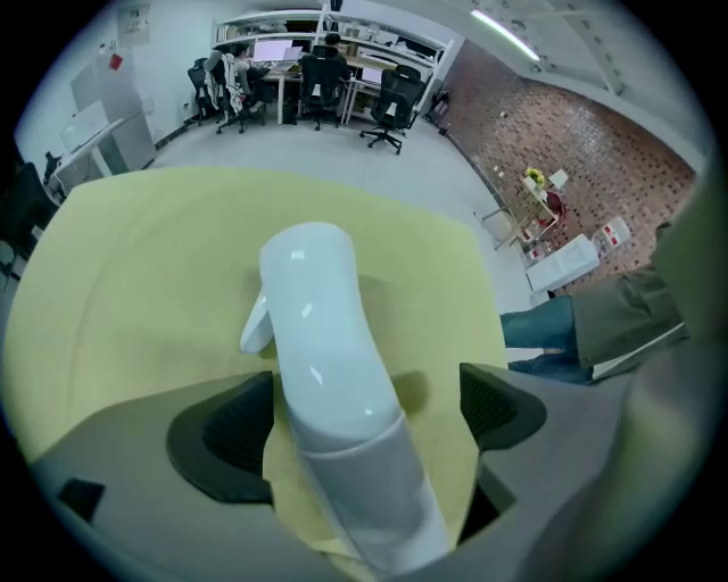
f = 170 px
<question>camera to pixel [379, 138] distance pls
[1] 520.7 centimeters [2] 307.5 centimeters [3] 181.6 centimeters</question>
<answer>3</answer>
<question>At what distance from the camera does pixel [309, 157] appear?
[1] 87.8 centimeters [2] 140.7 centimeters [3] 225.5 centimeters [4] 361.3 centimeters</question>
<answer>2</answer>
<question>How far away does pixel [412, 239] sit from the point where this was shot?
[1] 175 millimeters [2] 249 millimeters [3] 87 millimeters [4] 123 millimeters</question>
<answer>1</answer>
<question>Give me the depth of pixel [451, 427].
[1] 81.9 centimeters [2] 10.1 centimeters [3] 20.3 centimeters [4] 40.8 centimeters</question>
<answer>2</answer>
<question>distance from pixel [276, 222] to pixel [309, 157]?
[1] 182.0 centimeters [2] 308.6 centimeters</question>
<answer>1</answer>
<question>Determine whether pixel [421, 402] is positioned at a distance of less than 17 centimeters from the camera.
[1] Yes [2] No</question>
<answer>1</answer>
